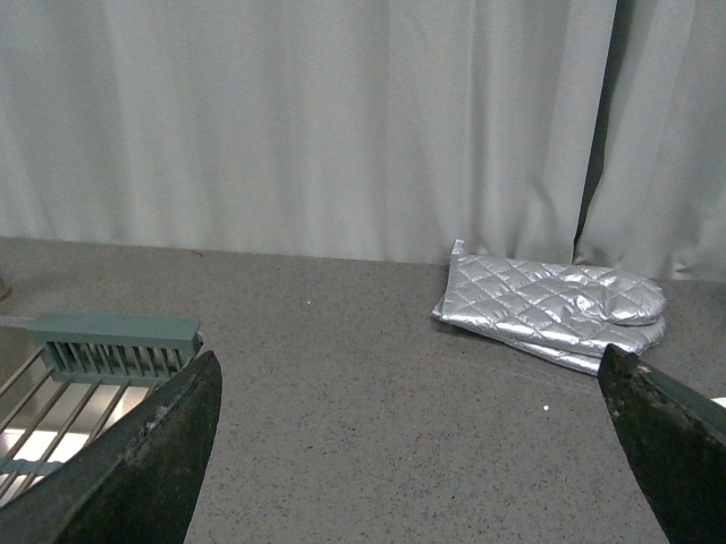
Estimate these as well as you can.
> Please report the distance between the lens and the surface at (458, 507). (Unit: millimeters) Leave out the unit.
356
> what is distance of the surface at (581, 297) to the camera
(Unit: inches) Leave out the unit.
21.3
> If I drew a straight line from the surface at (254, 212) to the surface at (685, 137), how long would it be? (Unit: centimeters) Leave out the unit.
56.8
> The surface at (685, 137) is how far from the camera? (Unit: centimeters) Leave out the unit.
55.5
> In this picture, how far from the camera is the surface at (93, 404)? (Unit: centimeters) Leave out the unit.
45.0
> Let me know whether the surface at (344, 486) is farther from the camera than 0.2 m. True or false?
True
